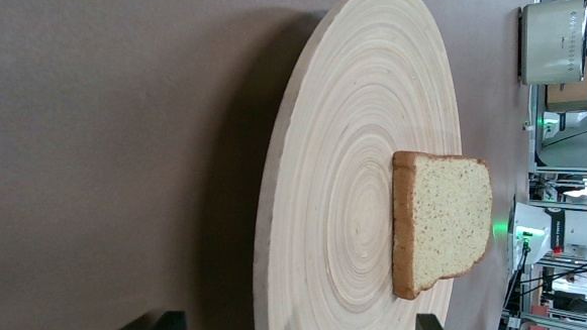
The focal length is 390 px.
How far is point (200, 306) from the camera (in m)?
0.163
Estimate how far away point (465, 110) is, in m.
0.589
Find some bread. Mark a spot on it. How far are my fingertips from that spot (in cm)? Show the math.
Where the fingertips would meet: at (301, 321), depth ≈ 16.4 cm
Bread: at (441, 192), depth ≈ 32.6 cm
Ahead = object depth − fingertip depth = 32.6 − 16.4 = 16.2 cm
Right of the fingertips ≈ 10.6 cm
Down from the fingertips ≈ -4.7 cm
Distance = √(ahead² + right² + down²) = √(16.2² + 10.6² + (-4.7)²) = 19.9 cm
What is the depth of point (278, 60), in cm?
20.2
